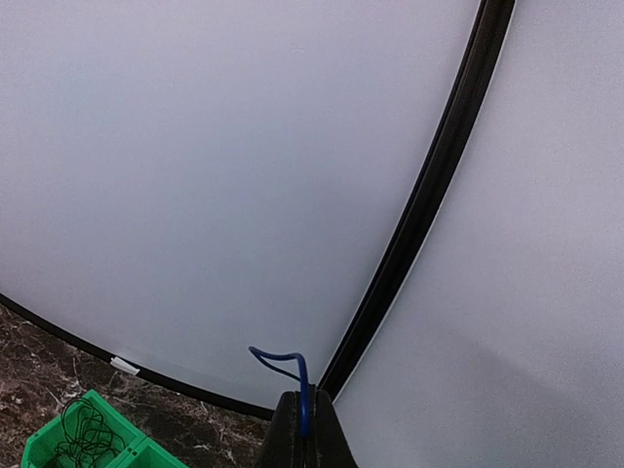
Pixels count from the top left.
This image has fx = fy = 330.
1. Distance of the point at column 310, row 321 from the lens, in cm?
48.9 centimetres
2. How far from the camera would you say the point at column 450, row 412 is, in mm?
211 millimetres
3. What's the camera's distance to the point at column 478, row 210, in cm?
27.4 centimetres
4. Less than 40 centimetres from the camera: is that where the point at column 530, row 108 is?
Yes
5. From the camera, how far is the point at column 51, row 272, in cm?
51.1 centimetres
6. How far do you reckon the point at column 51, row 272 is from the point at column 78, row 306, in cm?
8.6 centimetres
